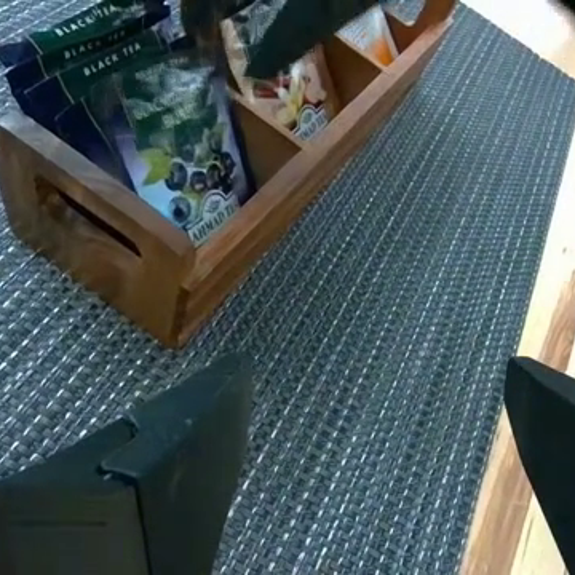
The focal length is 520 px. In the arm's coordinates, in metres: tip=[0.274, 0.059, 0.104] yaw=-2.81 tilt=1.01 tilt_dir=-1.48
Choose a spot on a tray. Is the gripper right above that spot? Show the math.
Tray: at (229, 240)
Spot straight below the gripper: (274, 496)
Gap right in the image ≈ -0.034 m
Gap up in the image ≈ 0.068 m
Image right, in the arm's axes = (cos(yaw), sin(yaw)) = (cos(-2.81), sin(-2.81)) = (-0.946, -0.326)
Image up, in the arm's axes = (-sin(yaw), cos(yaw)) = (0.326, -0.946)
Move = gap right × image right + gap up × image up = -0.034 × (-0.946, -0.326) + 0.068 × (0.326, -0.946) = (0.054, -0.053) m
Target = tip + move = (0.274, 0.059) + (0.054, -0.053) = (0.328, 0.006) m
Distance to move = √(0.054² + (-0.053)²) = 0.076 m
Lined up (within 0.02 m)? 0.076 ≥ 0.02, so no
